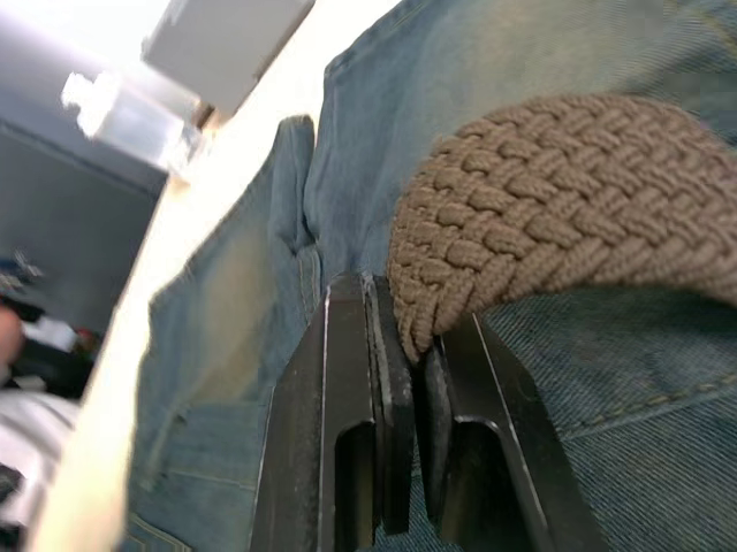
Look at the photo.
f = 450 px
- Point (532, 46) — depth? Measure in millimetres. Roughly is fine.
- roughly 193 millimeters
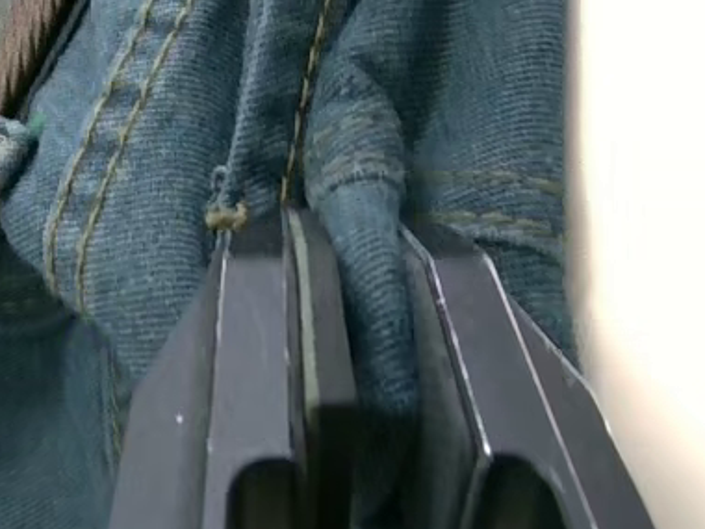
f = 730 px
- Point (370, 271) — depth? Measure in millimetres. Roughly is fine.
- roughly 79 millimeters
